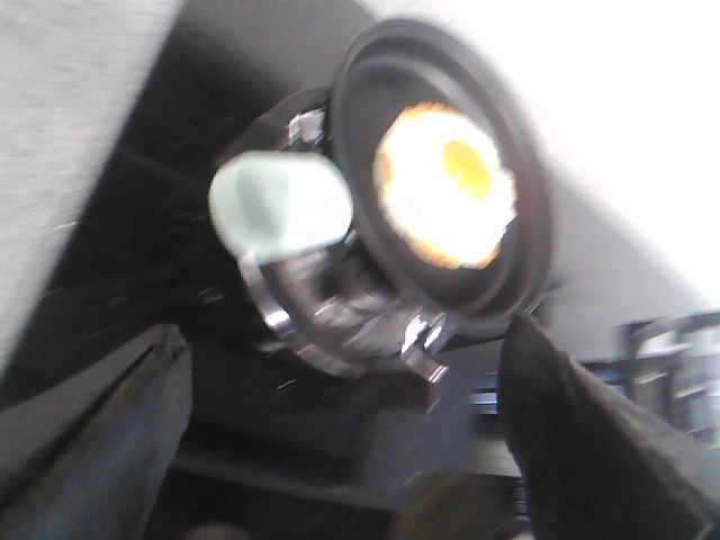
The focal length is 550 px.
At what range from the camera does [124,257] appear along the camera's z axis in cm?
24.9

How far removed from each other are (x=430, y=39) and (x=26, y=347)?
0.242m

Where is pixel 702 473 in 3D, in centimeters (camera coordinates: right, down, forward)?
(4.1, 2.7, 6.6)

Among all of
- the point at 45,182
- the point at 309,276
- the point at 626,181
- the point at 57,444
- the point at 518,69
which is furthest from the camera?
the point at 626,181

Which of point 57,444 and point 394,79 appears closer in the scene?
point 57,444

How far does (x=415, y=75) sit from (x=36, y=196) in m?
0.198

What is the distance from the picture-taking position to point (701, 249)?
30.31 inches

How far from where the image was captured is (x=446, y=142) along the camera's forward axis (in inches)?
12.25

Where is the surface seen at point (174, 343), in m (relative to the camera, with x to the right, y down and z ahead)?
(-0.033, 0.017, 0.097)

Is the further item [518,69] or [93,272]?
[518,69]

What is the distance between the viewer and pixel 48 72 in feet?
0.820

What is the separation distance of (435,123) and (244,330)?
0.155 m

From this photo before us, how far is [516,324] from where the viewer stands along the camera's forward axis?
10.9 cm

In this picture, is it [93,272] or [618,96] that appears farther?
[618,96]

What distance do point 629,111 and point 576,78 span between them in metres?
0.074

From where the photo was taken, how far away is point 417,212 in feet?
0.911

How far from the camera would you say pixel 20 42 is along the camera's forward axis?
246 mm

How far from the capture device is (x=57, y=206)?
238 mm

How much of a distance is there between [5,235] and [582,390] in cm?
22.5

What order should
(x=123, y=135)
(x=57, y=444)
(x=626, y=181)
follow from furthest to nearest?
(x=626, y=181) → (x=123, y=135) → (x=57, y=444)

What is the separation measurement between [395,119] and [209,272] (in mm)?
126

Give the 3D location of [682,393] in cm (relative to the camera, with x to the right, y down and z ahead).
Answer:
(31.2, 14.4, 54.0)

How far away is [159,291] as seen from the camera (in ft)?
0.839
